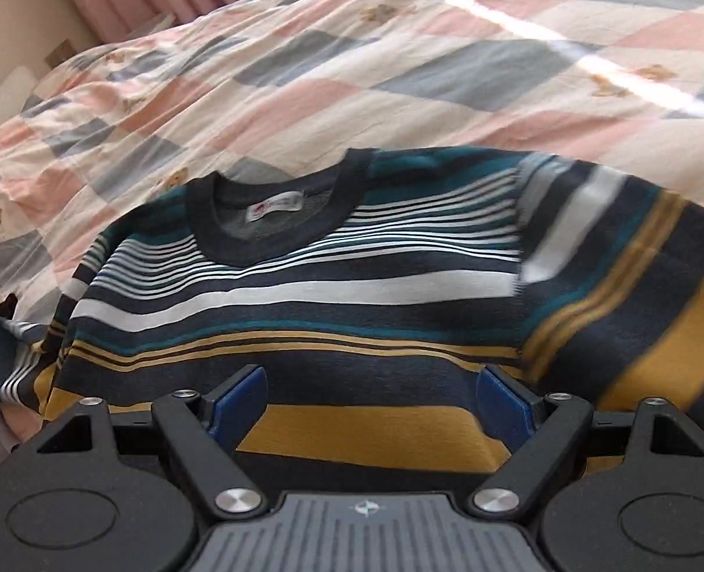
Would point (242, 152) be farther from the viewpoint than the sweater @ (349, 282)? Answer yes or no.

yes

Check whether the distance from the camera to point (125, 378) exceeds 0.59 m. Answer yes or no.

no

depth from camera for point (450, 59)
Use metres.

About 0.389 m.

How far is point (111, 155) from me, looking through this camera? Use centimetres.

About 60.1 cm.

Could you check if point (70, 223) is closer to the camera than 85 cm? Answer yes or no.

yes

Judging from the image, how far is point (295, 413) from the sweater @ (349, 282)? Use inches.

I'd say 3.5 in.

